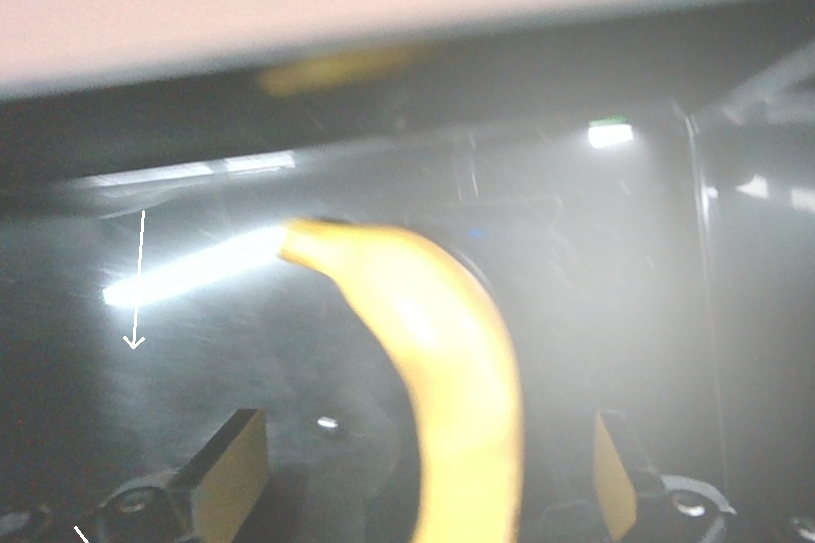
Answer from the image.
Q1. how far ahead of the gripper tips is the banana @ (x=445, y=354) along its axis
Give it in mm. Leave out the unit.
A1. 19

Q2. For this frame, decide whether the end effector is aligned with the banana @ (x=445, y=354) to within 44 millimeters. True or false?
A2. True

